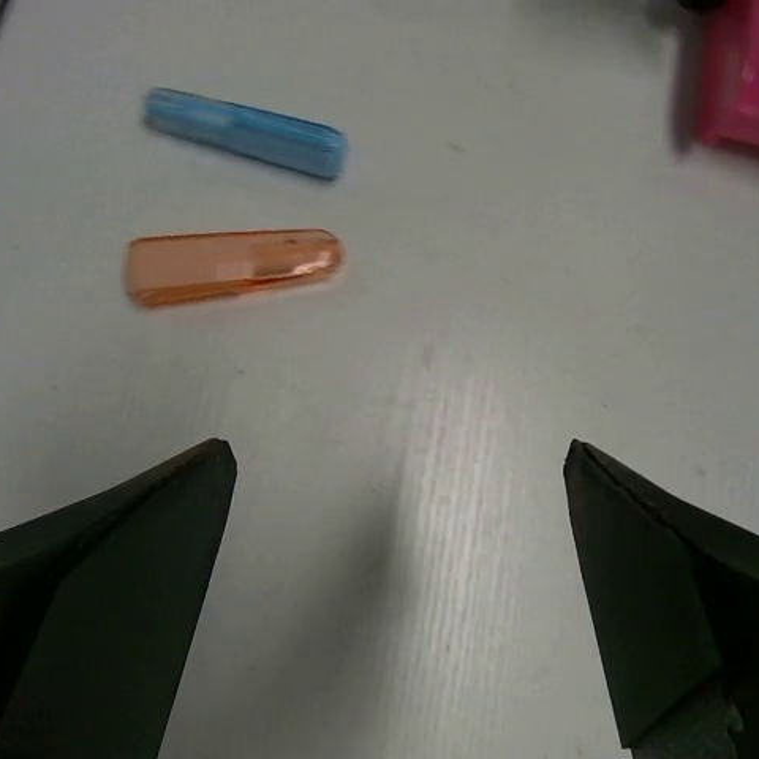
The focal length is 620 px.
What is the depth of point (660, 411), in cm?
28.2
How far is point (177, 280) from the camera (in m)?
0.244
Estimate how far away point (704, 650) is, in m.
0.079
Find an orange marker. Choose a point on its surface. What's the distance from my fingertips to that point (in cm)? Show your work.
Where the fingertips would meet: at (397, 458), depth: about 14.9 cm
Orange marker: at (173, 269), depth: about 24.4 cm
Ahead = object depth - fingertip depth = 24.4 - 14.9 = 9.5 cm
Right of the fingertips: about -9.3 cm
Down from the fingertips: about -6.4 cm
Straight-line distance = sqrt(ahead^2 + right^2 + down^2) = sqrt(9.5^2 + (-9.3)^2 + (-6.4)^2) = 14.8 cm
